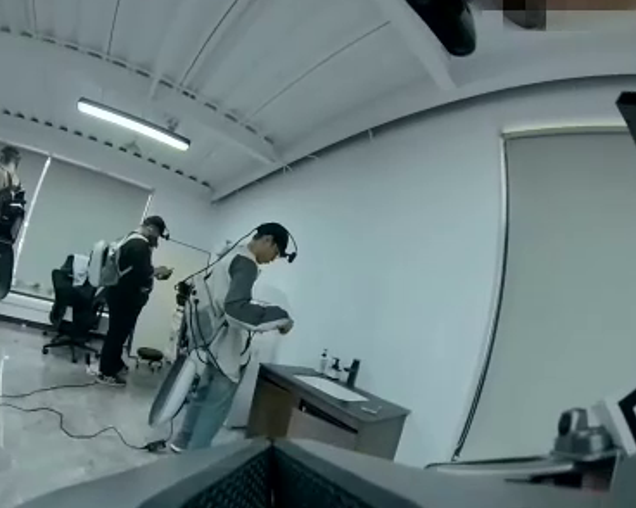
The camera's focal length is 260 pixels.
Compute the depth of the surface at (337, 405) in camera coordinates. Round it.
109 cm
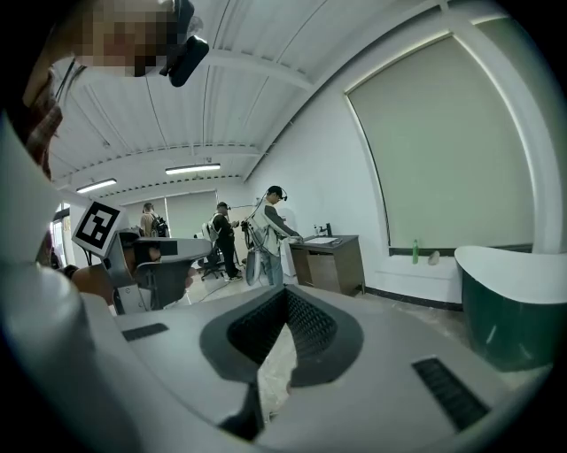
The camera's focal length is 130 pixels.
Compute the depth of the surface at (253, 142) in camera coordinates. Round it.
288 cm
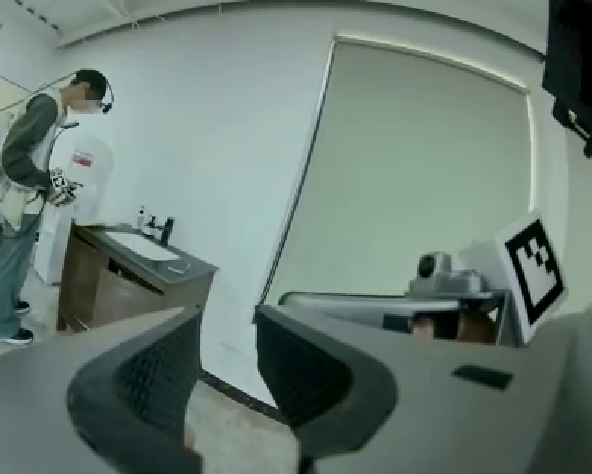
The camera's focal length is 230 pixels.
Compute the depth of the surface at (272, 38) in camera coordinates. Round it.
134 cm
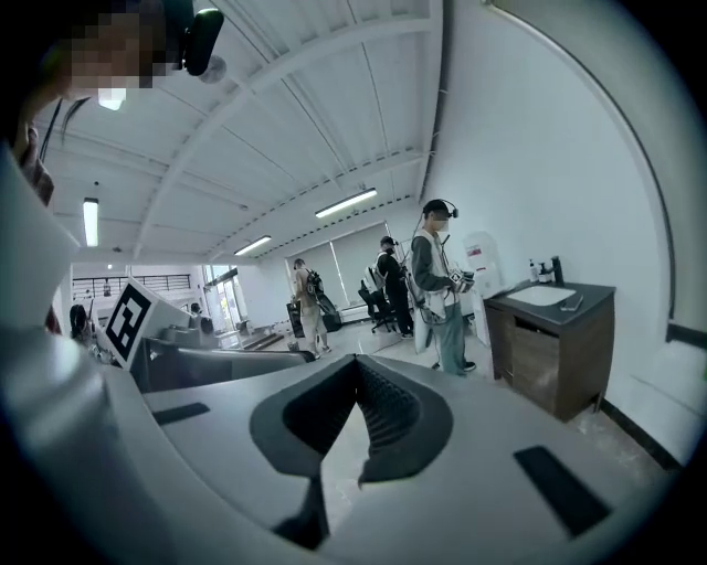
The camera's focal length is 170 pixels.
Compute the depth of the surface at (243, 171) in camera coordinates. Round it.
185 cm
